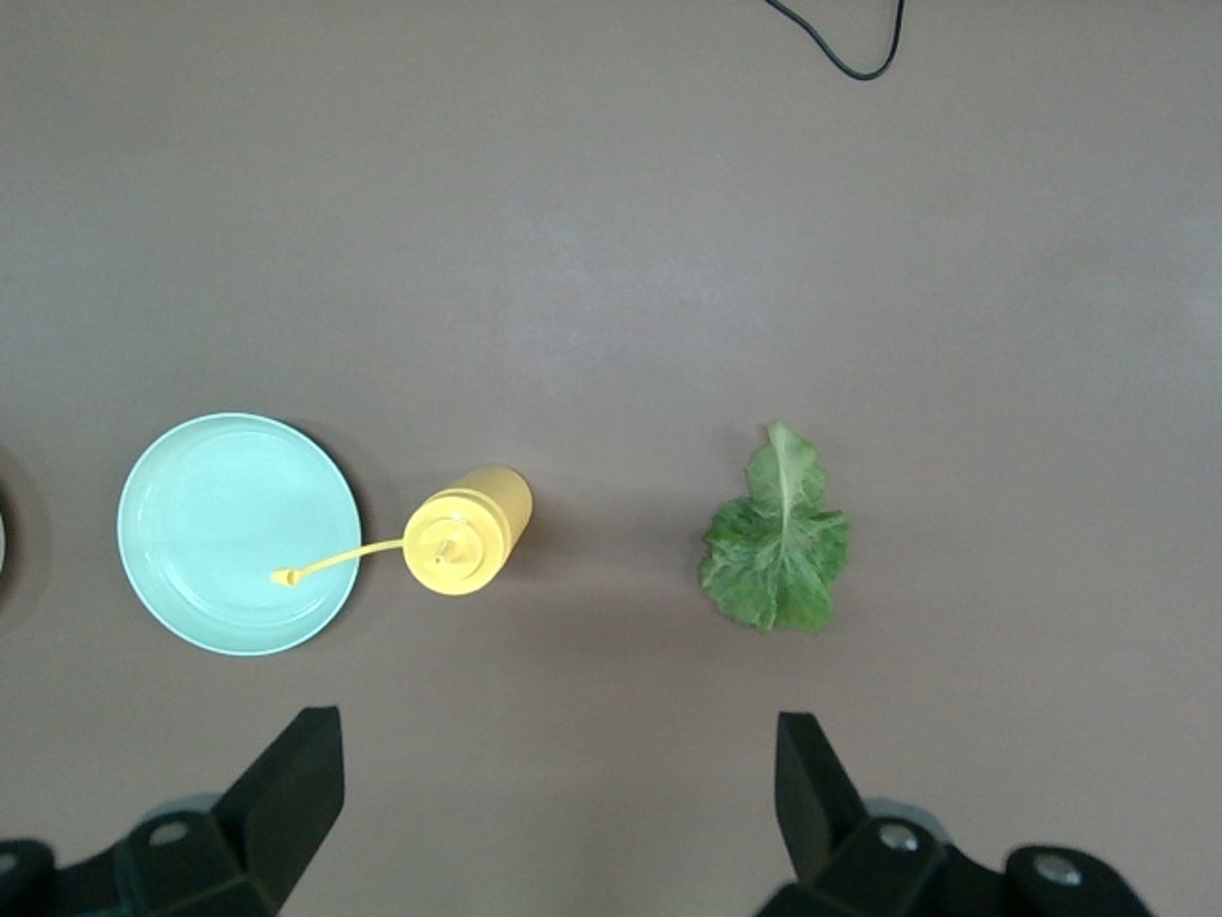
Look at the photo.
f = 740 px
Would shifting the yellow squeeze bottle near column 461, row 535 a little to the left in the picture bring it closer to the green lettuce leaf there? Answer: No
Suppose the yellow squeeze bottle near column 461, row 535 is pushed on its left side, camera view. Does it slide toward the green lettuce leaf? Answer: Yes
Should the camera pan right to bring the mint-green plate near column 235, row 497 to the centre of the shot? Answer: No
